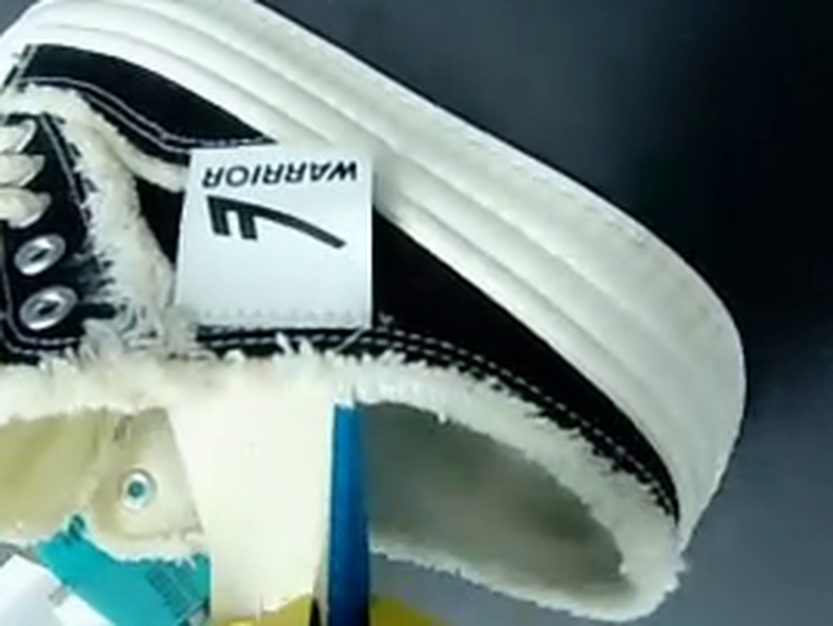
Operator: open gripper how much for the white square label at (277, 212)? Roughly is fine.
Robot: Approx. 35 millimeters.
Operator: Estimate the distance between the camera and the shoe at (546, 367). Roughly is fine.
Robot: Approx. 106 millimeters.
